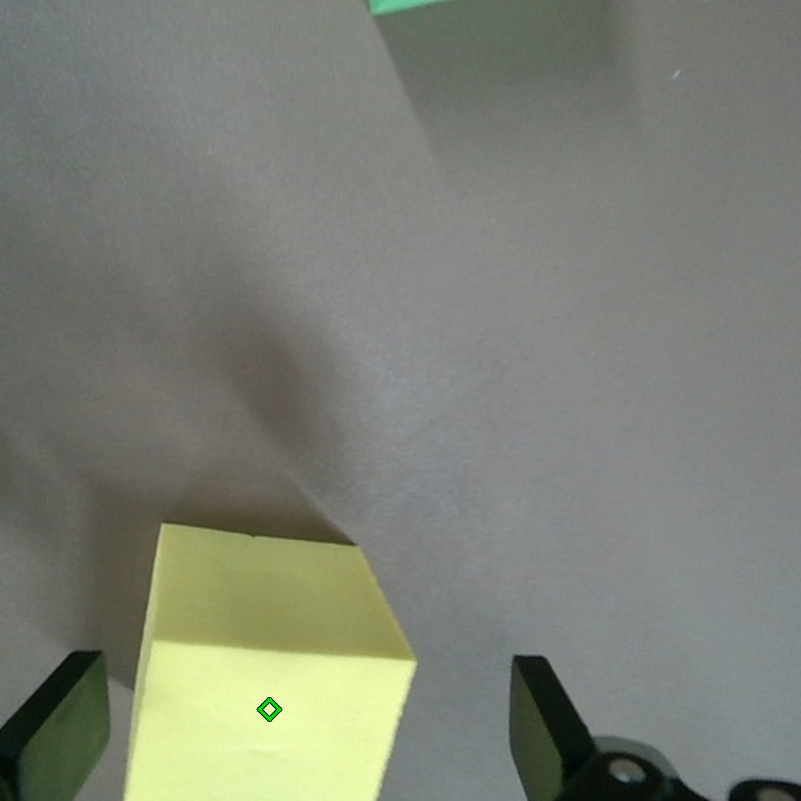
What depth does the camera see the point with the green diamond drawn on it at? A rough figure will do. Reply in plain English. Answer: It's roughly 16 cm from the lens.
